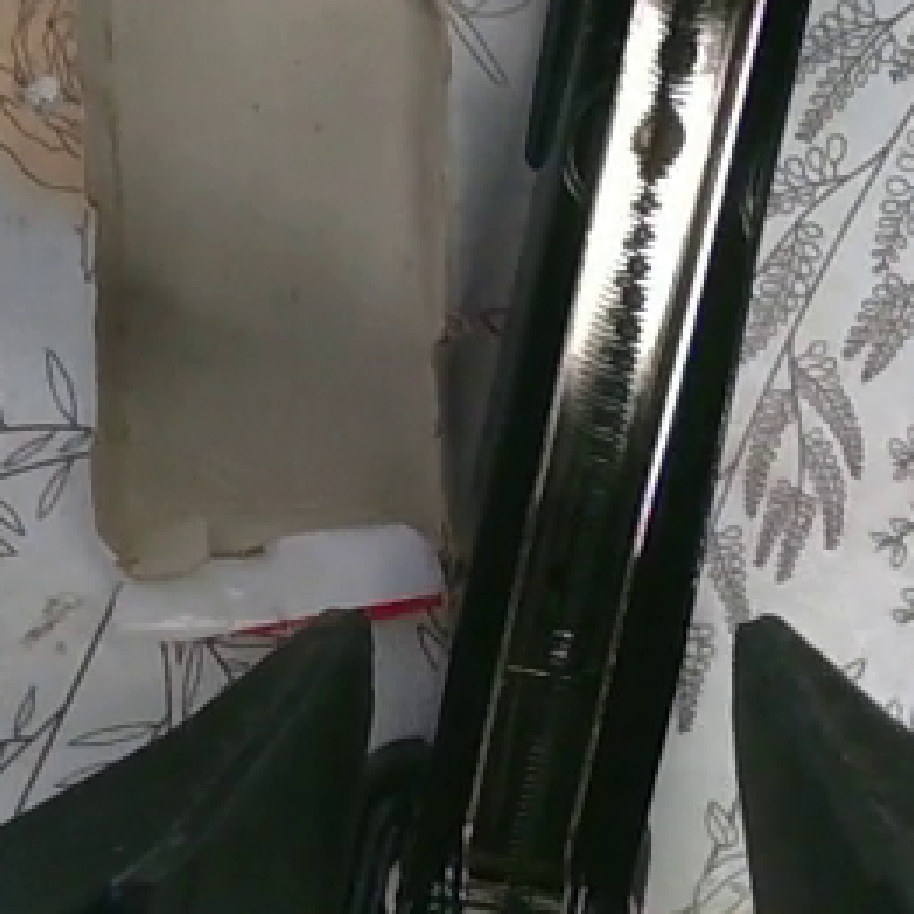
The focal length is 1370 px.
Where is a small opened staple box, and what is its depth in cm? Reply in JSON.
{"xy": [257, 260], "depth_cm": 15.8}
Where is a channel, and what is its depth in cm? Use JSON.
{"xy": [642, 208], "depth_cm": 13.7}
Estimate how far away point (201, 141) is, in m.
0.156
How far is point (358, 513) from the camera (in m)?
0.162
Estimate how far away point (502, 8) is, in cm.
15.8
